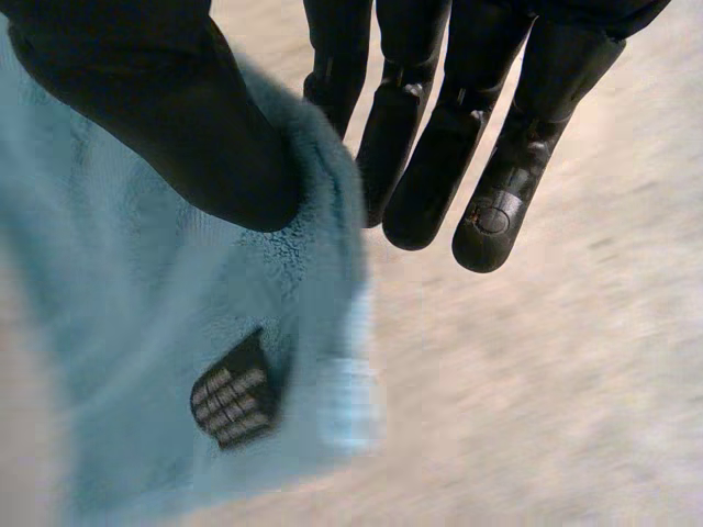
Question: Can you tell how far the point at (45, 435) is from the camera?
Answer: 466 millimeters

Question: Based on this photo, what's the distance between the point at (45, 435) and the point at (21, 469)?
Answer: 39 millimeters

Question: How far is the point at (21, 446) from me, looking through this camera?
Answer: 462 millimeters

